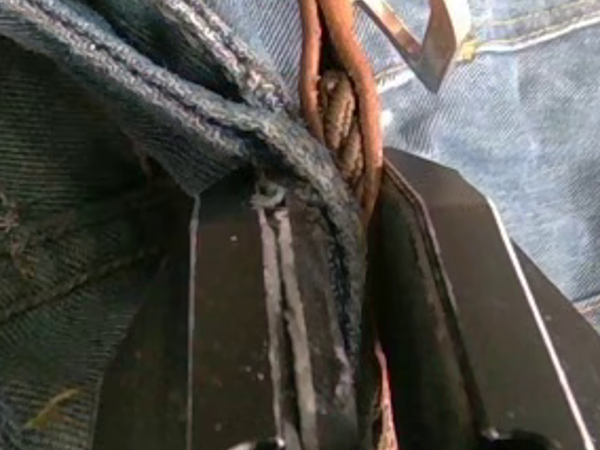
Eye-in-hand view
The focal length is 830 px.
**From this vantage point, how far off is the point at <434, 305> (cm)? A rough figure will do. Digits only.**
7

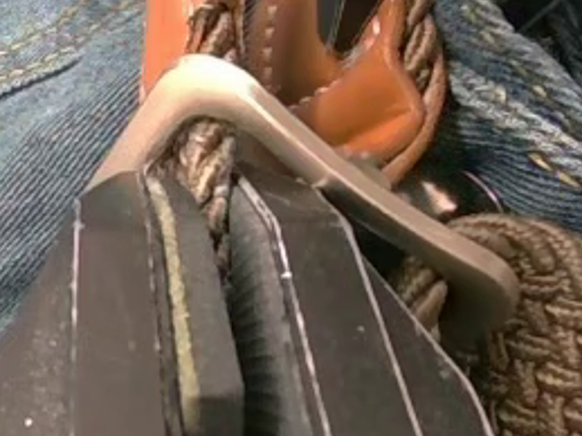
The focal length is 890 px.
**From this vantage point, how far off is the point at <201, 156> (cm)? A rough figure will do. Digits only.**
9

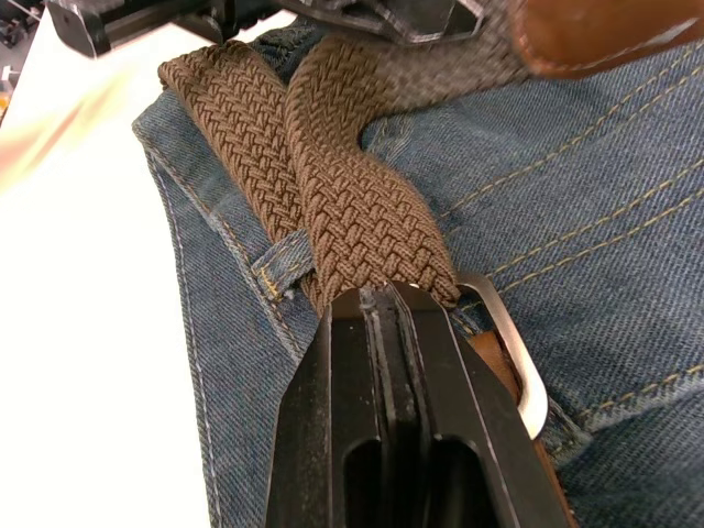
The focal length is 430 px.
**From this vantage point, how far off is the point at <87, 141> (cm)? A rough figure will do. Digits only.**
28

